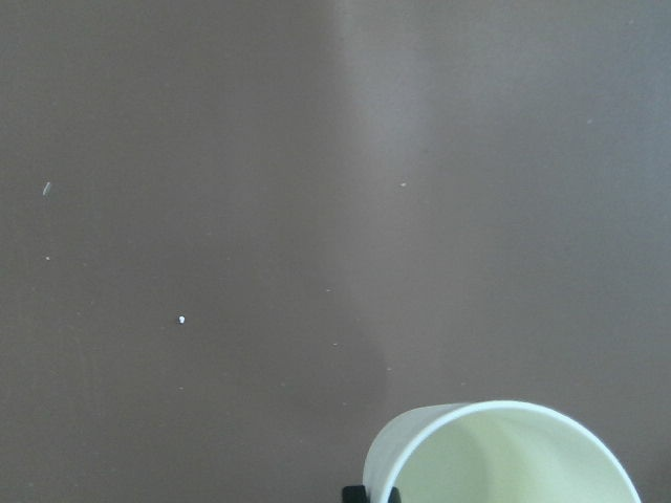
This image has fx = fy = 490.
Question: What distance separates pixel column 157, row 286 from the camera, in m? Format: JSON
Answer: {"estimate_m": 0.255}

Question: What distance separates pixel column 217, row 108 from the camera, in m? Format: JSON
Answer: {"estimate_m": 0.267}

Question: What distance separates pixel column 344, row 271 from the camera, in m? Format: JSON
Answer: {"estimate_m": 0.263}

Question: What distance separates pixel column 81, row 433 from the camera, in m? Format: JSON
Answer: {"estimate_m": 0.245}

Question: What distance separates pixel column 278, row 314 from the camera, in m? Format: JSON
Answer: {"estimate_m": 0.258}

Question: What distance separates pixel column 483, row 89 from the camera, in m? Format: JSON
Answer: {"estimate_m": 0.280}

